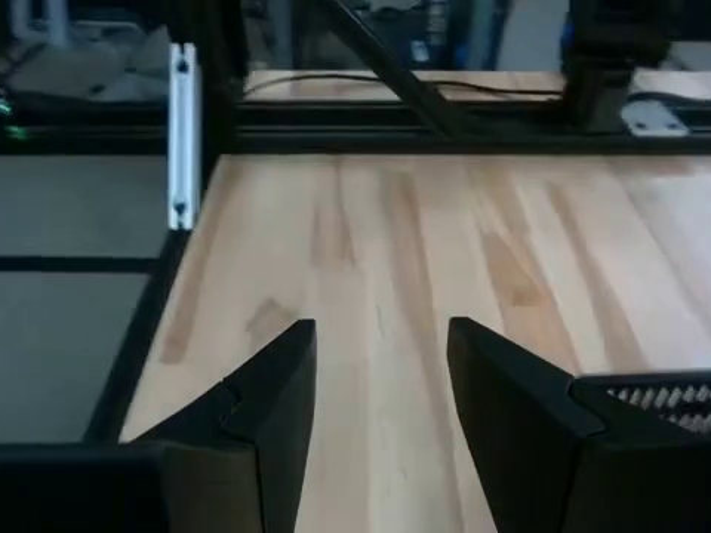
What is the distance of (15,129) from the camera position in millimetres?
482

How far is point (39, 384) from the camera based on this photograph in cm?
29.4

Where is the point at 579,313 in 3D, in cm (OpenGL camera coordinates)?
(15.4, -3.2, -33.4)

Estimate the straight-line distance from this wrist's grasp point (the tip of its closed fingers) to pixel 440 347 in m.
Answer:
0.213

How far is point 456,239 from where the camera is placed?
0.388 metres

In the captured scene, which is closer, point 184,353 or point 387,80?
point 184,353

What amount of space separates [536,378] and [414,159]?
412mm

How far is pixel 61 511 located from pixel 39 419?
0.300 meters

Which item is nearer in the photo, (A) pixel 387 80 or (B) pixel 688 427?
(B) pixel 688 427

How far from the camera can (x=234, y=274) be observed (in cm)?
35.9

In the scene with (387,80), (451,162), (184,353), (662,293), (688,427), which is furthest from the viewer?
(451,162)

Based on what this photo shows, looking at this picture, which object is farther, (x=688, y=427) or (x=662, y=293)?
(x=662, y=293)

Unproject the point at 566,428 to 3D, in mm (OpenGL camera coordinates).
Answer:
(27, -21, -62)

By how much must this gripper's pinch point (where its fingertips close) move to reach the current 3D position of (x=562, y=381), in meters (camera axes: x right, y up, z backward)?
(0.023, 0.001, 0.034)

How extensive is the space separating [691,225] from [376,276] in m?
0.267

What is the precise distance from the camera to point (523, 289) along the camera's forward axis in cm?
34.9

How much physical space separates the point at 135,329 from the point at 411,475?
0.201 metres

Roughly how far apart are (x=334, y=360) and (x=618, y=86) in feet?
1.163

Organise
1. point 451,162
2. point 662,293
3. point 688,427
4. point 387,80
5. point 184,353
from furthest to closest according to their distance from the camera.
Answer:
point 451,162, point 387,80, point 662,293, point 184,353, point 688,427

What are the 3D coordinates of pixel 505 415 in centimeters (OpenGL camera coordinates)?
(2.4, -2.4, -7.8)

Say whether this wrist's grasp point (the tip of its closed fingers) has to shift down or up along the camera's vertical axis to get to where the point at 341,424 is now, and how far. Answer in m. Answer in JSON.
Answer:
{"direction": "down", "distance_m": 0.072}

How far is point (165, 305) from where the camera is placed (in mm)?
337

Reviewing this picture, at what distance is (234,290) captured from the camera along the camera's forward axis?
0.347 metres

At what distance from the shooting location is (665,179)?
0.442 m

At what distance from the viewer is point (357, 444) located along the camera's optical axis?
0.268 m

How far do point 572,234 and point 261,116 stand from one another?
12.41 inches

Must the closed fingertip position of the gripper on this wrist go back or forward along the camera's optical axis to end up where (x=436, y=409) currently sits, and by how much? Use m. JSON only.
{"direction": "forward", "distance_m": 0.174}
